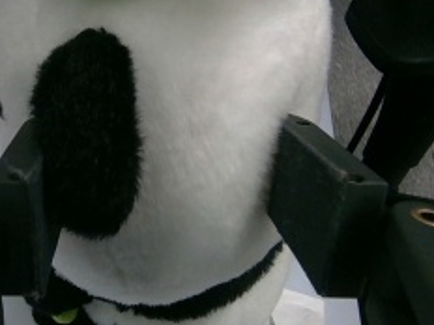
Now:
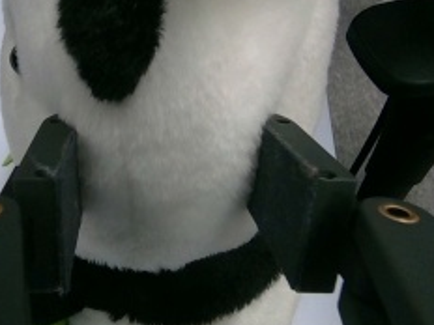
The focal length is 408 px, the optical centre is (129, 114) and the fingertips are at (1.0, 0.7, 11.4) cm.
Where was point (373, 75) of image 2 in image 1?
[370, 54]
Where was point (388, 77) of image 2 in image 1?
[385, 56]
